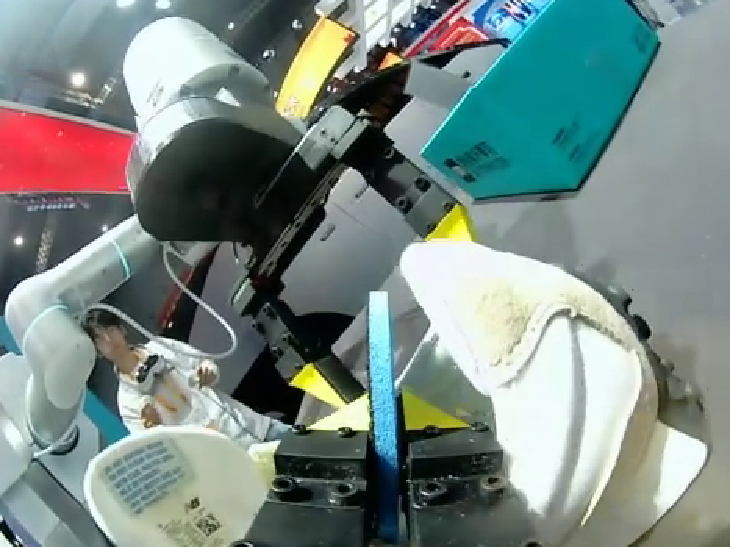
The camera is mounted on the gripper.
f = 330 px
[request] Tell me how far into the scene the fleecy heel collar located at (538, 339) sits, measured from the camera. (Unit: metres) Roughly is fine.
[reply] 0.06 metres
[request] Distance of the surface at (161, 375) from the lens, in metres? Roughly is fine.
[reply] 1.18 metres
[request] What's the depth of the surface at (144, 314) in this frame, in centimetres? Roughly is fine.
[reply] 405 centimetres
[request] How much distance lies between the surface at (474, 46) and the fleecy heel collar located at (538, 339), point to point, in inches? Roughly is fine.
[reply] 122 inches
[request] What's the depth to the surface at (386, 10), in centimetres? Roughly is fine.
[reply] 532 centimetres
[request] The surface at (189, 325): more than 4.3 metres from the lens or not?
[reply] no
